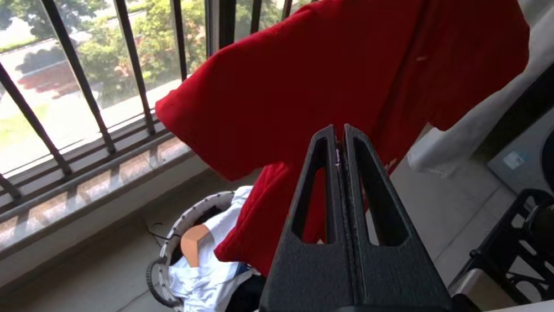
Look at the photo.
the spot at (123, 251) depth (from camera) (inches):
54.7
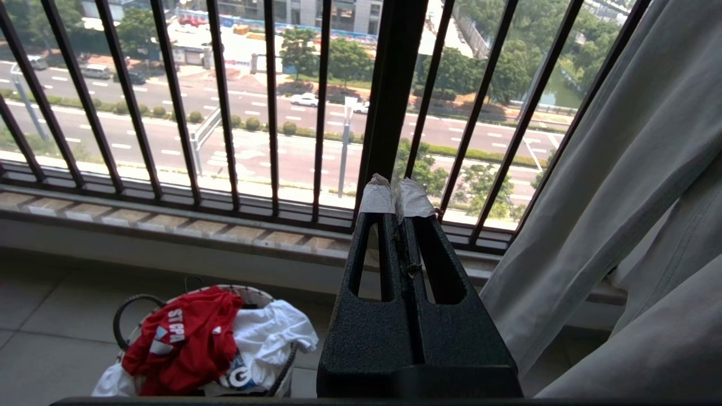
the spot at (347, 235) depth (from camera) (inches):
49.7
